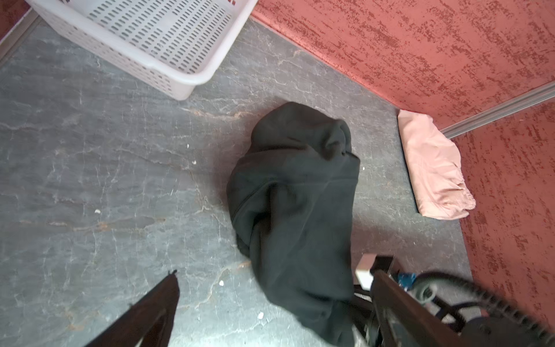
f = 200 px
Camera view: the white perforated basket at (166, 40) left or right of the gripper? Left.
Say whether the dark fabric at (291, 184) is left of the gripper. Return a boolean. False
Ignoring left-right and up-down, how far ahead of the fingers along the gripper's pointing direction is the dark fabric? Approx. 0.163m.
How far must the jaws travel forward to reach the level of the white perforated basket? Approx. 0.373m.
